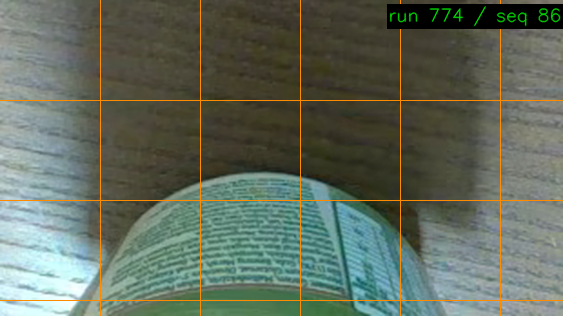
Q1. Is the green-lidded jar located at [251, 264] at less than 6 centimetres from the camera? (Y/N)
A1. N

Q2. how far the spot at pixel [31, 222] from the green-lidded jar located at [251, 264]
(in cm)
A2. 6.3 centimetres

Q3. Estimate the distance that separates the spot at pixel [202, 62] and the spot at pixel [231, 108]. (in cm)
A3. 1.1 centimetres

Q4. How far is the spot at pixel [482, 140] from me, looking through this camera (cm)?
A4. 12.5 centimetres

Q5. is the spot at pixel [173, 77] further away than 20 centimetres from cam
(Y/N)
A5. N

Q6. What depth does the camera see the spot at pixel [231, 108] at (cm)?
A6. 12.1 centimetres

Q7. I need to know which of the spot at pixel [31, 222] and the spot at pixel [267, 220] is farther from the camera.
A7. The spot at pixel [31, 222]

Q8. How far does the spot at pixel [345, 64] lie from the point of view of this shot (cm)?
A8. 12.0 centimetres

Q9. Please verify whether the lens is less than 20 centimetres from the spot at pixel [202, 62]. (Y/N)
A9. Y

